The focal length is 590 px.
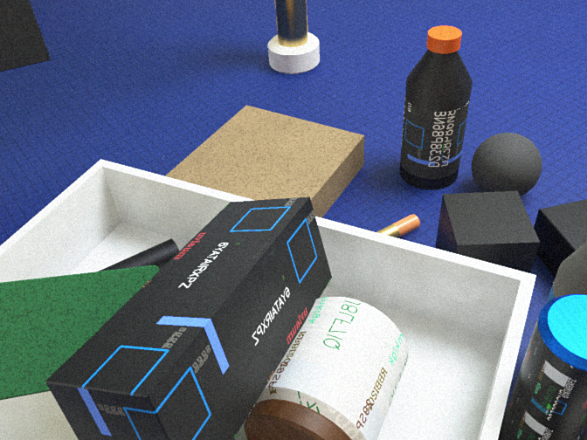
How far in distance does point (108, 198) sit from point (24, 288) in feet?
0.670

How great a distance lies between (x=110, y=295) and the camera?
0.402 meters

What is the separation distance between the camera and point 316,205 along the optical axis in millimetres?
570

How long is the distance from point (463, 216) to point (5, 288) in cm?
35.0

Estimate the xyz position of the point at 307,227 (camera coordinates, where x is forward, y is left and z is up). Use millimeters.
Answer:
(410, -10, -5)

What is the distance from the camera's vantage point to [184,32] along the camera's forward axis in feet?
3.119

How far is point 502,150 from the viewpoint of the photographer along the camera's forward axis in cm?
55.7

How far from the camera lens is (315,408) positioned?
0.347 metres

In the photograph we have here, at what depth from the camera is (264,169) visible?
1.945 feet

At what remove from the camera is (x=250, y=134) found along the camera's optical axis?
64.2 cm

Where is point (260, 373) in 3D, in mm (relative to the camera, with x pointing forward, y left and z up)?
(348, 20, -91)

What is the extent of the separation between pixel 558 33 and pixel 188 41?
55.9 centimetres

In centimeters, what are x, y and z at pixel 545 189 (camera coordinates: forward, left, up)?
(60.6, -26.0, 3.2)

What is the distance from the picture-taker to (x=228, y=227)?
40.5cm

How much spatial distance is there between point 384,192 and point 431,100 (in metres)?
0.113

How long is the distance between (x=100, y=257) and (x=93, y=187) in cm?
6.9

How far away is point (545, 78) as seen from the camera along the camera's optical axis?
0.772 metres

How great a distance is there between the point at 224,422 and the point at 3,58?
1.654 feet
